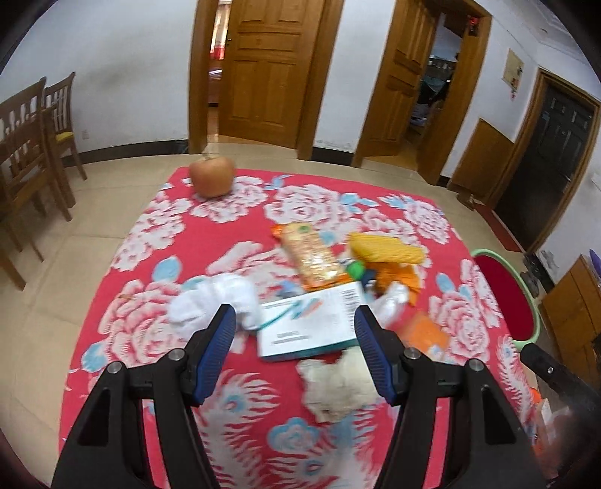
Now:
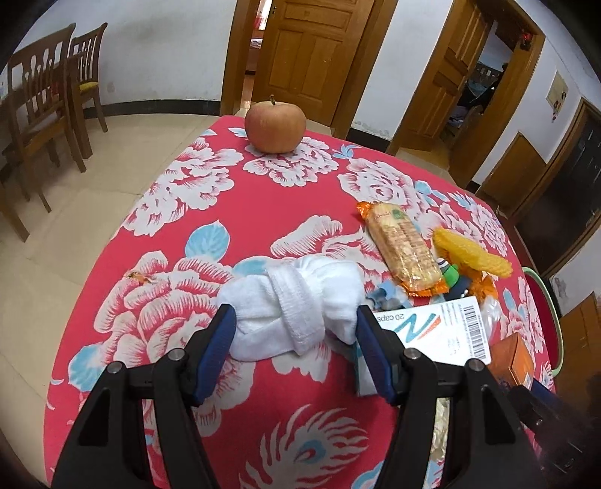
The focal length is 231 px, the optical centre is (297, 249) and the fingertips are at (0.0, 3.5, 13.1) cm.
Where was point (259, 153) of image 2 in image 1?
[203, 198]
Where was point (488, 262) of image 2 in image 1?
[385, 254]
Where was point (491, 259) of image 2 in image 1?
[394, 250]
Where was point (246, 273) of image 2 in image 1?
[188, 289]
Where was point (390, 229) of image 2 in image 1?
[295, 242]
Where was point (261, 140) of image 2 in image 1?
[202, 190]
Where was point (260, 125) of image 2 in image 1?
[198, 178]
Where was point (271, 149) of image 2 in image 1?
[211, 195]
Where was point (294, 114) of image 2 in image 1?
[222, 165]
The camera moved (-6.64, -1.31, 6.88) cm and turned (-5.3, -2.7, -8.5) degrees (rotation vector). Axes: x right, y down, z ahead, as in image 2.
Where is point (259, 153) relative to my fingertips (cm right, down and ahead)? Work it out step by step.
Same point in image 1: (203, 198)
Lens distortion: too large to triangulate
Depth by eye ≈ 25.0 cm
Right of the camera ≈ -4.4 cm
Down from the camera ≈ -11.1 cm
From the fingertips = (right, down, depth) − fingertips = (-4.4, -11.1, 25.0) − (0.0, 3.5, 13.1) = (-4.4, -14.6, 11.9) cm
If I closed now, would that point be between the fingertips? no
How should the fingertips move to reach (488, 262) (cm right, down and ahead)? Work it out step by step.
Same point in image 1: (385, 254)
Lens distortion: too large to triangulate
Depth by eye ≈ 15.9 cm
Right of the camera ≈ 17.6 cm
Down from the camera ≈ 1.2 cm
From the fingertips = (right, down, depth) − fingertips = (17.6, 1.2, 15.9) − (0.0, 3.5, 13.1) = (17.6, -2.3, 2.8) cm
If I closed now, would that point be between the fingertips? no
